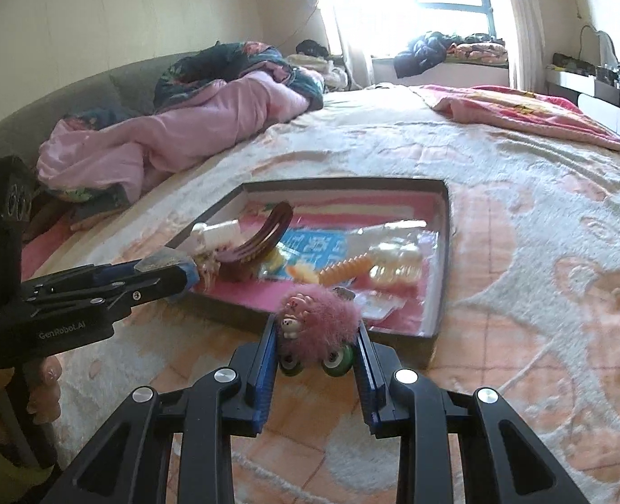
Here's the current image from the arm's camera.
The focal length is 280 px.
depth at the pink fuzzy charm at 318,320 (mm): 104
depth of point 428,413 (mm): 57
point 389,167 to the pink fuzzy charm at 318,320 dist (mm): 398
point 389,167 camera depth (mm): 440
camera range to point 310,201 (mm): 387
